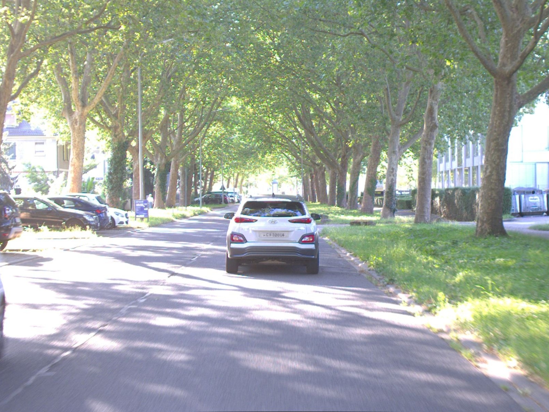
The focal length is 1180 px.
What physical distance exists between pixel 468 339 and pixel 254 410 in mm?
4640

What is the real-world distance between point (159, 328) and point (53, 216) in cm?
2979

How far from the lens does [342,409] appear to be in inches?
333

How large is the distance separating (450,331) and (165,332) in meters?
3.22

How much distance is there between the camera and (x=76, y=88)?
179 feet

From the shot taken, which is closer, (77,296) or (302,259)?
(77,296)

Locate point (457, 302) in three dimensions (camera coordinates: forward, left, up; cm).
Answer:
(1618, -253, -132)

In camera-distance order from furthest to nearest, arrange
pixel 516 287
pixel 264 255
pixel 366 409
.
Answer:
1. pixel 264 255
2. pixel 516 287
3. pixel 366 409

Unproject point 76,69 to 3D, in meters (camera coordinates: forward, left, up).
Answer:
(53.03, 8.94, 6.10)

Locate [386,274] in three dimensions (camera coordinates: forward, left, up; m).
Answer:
(23.09, -2.20, -1.33)

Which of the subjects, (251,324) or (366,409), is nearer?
(366,409)

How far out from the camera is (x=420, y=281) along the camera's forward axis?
1907 centimetres

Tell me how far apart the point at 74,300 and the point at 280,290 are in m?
3.62

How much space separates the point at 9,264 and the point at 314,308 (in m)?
6.23

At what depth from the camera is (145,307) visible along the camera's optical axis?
15925 millimetres

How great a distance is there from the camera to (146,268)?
2455cm

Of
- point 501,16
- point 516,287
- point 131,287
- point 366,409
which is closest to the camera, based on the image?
point 366,409

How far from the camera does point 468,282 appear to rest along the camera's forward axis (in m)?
18.9

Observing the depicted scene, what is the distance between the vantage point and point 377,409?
8.47 m

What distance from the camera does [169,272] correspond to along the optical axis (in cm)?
2344

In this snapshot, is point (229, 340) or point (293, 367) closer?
point (293, 367)

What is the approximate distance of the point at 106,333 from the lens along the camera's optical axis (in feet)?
42.3

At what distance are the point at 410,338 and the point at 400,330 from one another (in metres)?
0.81
